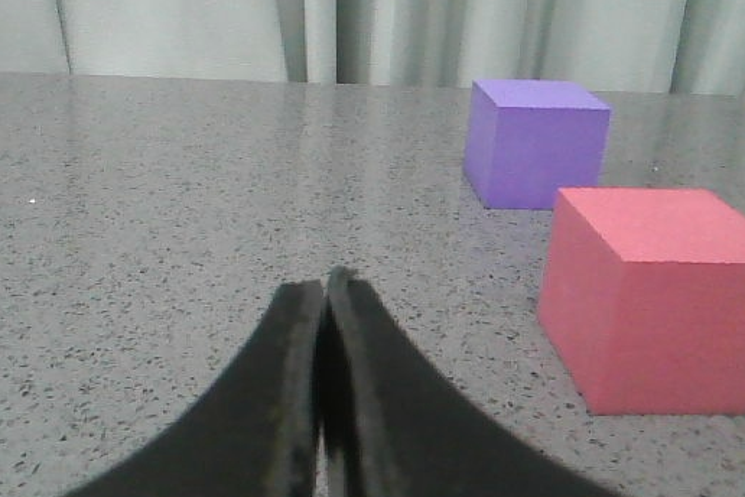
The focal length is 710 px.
fingertip approach distance the pinkish-red cube: 9.9 cm.
the pinkish-red cube offset from gripper (L/R): 11.0 cm right.
